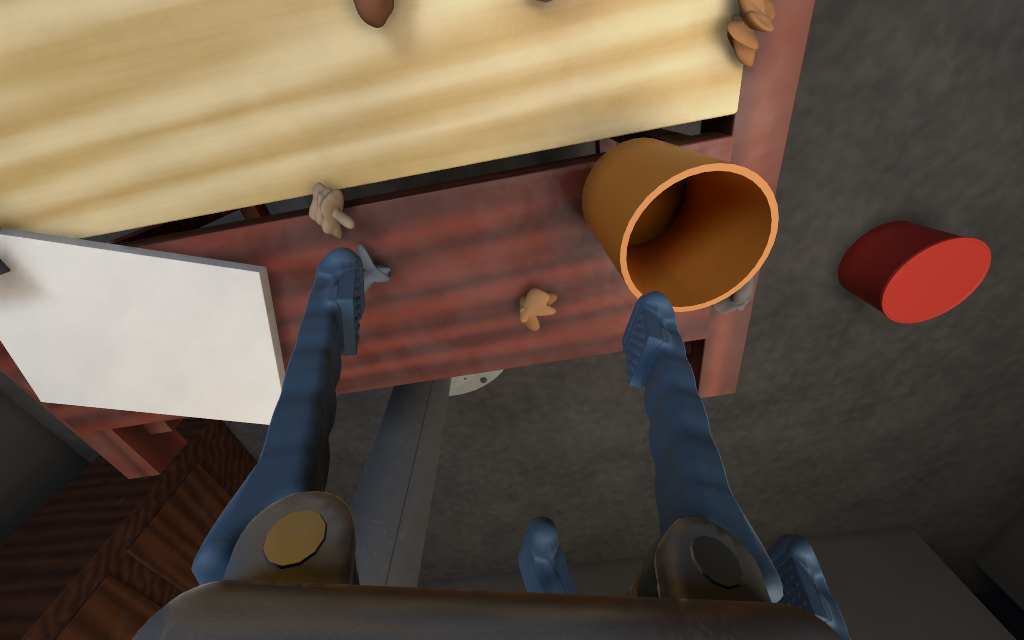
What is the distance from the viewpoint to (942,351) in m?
1.39

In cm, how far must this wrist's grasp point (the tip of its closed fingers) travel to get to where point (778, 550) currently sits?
20.2

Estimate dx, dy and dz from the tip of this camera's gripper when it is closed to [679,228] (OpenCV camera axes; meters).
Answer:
(0.158, -0.074, 0.161)

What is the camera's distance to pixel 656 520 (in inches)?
76.83

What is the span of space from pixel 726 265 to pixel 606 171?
11.6 cm

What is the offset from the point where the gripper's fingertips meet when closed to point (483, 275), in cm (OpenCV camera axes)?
(-2.5, -3.7, 20.7)

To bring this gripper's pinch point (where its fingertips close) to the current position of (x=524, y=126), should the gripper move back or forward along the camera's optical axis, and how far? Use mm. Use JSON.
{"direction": "forward", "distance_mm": 135}

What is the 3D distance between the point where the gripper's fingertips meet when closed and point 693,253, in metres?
0.20

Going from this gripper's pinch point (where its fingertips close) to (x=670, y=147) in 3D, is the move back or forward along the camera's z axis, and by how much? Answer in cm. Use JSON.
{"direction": "forward", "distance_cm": 8.9}

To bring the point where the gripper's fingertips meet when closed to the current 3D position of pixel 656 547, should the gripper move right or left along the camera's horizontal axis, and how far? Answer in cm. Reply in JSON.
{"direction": "right", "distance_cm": 3.6}

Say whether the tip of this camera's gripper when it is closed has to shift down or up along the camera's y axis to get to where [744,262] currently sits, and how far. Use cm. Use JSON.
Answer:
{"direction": "up", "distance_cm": 3.0}

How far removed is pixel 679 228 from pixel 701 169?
0.14 meters

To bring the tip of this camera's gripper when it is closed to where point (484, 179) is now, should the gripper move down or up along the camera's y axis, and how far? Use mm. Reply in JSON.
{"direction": "up", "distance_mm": 120}

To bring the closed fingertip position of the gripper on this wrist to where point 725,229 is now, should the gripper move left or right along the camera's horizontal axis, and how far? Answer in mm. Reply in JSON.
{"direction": "right", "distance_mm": 166}

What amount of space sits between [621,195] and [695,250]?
0.10 meters

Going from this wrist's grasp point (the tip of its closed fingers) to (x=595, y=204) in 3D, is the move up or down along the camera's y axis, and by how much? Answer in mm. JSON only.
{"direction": "up", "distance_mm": 83}

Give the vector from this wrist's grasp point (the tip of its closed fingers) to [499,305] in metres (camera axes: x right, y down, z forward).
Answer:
(-0.009, -0.006, 0.227)

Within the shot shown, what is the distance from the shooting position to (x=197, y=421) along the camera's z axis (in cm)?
144.0

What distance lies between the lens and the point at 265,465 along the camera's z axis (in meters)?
0.07

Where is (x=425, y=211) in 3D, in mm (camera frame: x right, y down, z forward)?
(-81, -102, 347)
